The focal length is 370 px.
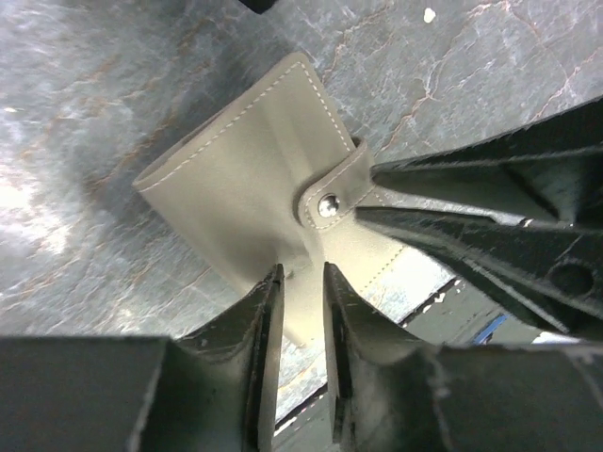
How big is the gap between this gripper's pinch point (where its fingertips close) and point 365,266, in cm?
3.9

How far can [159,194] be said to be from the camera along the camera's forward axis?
121 mm

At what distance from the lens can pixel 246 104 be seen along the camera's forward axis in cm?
12.2

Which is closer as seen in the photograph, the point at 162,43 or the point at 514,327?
the point at 162,43

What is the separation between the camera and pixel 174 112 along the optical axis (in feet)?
0.44

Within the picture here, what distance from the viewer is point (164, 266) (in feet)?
0.48

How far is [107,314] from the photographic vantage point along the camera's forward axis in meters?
0.14

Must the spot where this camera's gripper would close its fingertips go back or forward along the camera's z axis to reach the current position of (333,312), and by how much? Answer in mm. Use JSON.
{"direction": "back", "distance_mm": 38}

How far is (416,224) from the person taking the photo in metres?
0.12

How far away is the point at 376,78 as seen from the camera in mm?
169

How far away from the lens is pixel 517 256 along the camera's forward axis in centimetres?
9.6

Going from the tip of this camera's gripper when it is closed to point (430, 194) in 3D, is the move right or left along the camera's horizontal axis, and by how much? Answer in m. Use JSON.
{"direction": "right", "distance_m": 0.050}

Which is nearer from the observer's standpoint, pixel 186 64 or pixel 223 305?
pixel 223 305

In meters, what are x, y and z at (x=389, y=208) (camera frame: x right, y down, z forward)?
(0.030, -0.007, 0.136)

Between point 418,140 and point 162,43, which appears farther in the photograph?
point 418,140

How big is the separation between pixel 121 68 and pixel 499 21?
19.1 cm

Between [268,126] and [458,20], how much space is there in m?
0.12

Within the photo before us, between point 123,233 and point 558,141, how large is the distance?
0.14m

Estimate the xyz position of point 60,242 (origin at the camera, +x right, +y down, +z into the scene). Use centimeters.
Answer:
(-8.5, 0.5, 12.7)

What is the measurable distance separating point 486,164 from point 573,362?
87 mm

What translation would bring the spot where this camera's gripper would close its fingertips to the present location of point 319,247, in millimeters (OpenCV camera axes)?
(7, -11, 8)

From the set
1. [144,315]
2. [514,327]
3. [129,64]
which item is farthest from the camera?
[514,327]

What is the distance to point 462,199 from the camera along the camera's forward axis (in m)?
0.14

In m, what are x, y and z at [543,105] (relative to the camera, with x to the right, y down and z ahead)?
(0.151, -0.078, 0.234)

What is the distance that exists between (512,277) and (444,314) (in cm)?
15.5

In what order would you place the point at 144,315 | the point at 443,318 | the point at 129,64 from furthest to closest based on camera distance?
the point at 443,318 > the point at 144,315 > the point at 129,64

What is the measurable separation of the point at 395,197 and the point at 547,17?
0.475 feet
